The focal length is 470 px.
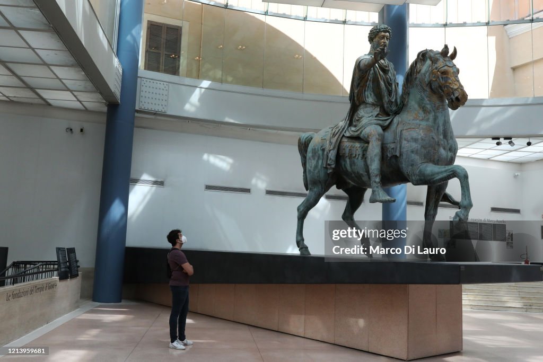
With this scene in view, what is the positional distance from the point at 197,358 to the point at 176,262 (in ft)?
3.87

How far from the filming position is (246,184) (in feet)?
49.1

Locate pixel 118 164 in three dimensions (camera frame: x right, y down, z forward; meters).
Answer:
(-3.80, -0.41, 11.71)

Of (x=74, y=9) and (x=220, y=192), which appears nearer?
(x=74, y=9)

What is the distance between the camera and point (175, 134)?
47.2ft

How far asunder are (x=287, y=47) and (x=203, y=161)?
4.67 meters

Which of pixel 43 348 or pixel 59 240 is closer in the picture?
pixel 43 348

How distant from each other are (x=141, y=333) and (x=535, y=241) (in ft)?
56.8

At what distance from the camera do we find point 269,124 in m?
14.1

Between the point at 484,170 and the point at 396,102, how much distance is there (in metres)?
13.5

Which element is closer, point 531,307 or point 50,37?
point 50,37

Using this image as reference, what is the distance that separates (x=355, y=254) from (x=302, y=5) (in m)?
9.74

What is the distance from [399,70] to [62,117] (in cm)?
964

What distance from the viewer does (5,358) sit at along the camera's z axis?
525cm

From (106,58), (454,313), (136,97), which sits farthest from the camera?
(136,97)

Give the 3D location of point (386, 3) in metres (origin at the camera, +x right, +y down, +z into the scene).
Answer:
(3.20, -4.93, 13.12)

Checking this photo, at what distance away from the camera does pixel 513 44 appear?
15609mm

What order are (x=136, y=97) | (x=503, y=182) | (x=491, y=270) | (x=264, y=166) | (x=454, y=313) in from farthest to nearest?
1. (x=503, y=182)
2. (x=264, y=166)
3. (x=136, y=97)
4. (x=454, y=313)
5. (x=491, y=270)

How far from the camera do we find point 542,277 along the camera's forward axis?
5547 mm

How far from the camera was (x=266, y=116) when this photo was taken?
14203mm

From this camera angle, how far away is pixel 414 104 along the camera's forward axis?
6.13m

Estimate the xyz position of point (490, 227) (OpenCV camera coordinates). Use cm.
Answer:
(292, 62, 630)

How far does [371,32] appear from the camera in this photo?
21.1 feet
